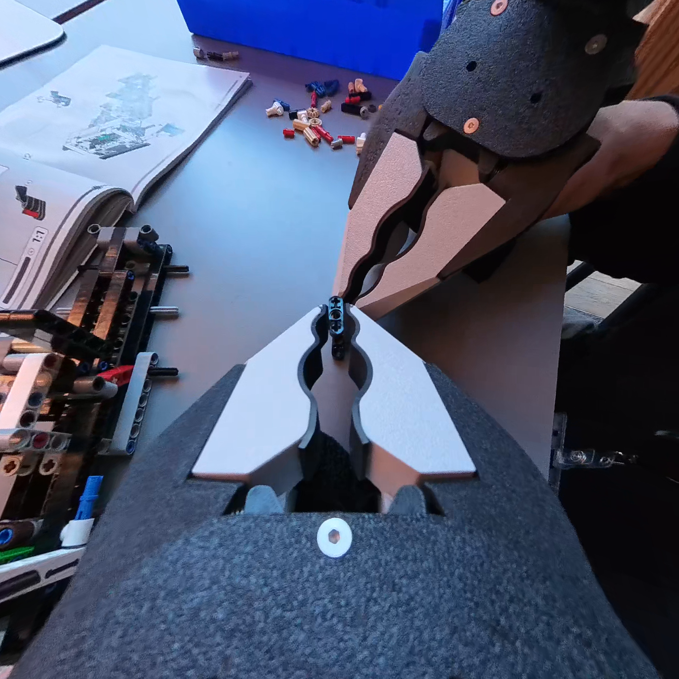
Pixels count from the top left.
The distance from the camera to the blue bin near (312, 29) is 286 millimetres.
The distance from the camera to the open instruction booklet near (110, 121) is 254 millimetres.
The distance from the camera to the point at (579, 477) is 182 millimetres.
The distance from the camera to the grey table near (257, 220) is 216 millimetres.
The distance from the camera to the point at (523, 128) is 112 millimetres.
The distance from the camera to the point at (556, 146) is 108 millimetres.
